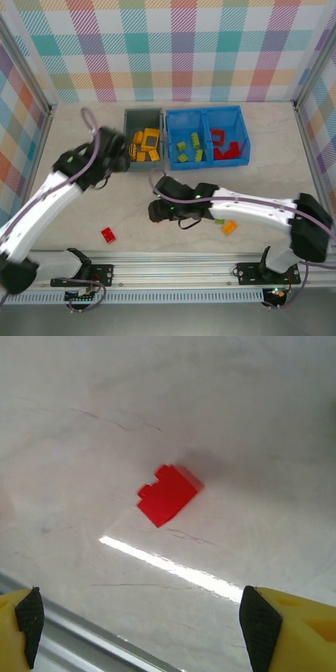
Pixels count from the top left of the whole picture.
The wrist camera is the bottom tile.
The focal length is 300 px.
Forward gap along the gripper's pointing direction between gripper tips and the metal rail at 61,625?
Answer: 9.9cm
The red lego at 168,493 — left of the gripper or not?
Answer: no
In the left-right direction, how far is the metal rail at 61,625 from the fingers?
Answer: left by 6.3cm
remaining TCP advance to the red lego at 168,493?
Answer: 8.0cm
